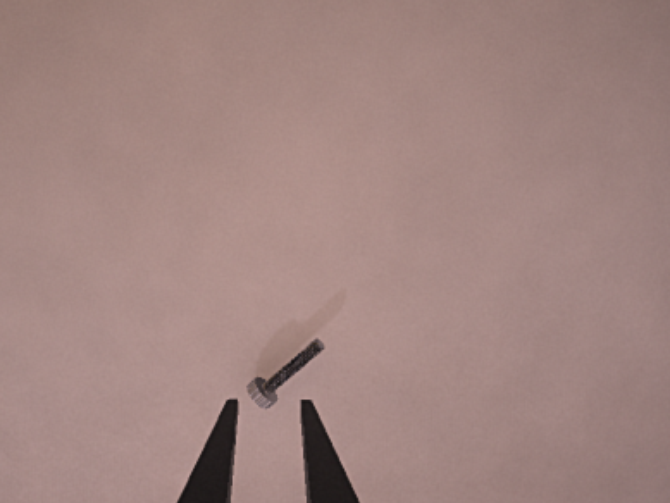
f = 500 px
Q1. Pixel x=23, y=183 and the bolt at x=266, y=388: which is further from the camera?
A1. The bolt at x=266, y=388

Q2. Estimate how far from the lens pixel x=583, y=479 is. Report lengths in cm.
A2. 27.7 centimeters

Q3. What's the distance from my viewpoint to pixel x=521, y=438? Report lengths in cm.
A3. 25.4 centimeters

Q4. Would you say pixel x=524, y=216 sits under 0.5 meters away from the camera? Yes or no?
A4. Yes

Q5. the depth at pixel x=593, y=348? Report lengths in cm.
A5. 24.0 centimeters

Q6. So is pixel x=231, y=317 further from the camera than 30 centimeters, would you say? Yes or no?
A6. No

